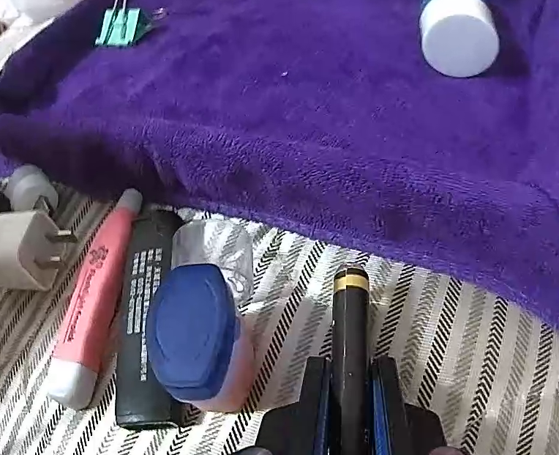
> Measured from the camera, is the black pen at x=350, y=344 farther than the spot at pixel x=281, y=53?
no
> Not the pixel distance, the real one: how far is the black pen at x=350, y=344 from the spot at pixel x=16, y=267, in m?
Between the black pen at x=350, y=344 and the spot at pixel x=16, y=267, the distance is 0.130 metres.
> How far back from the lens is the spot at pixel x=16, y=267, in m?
The spot at pixel x=16, y=267 appears at a camera distance of 0.154 metres.
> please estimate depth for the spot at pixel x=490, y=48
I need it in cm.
The z-distance from the camera to the spot at pixel x=490, y=48 is 17.8 centimetres.
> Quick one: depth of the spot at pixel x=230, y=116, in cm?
Seen from the camera, the spot at pixel x=230, y=116 lies at a depth of 20.5 centimetres.
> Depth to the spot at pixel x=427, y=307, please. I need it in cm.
From the lens, the spot at pixel x=427, y=307 is about 13.2 centimetres away.
